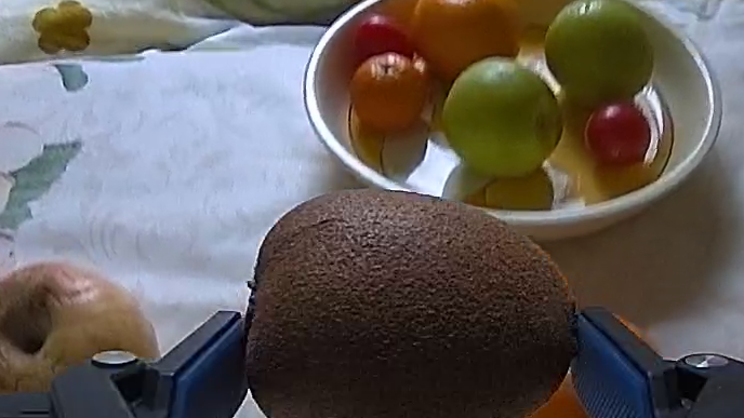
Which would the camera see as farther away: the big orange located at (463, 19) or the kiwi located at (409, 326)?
the big orange
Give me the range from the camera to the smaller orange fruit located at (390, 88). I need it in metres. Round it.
roughly 0.37 m
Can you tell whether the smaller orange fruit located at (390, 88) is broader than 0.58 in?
yes
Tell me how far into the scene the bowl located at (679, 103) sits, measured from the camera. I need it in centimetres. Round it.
roughly 38 cm
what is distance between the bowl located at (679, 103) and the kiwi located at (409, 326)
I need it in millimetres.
roughly 298 mm
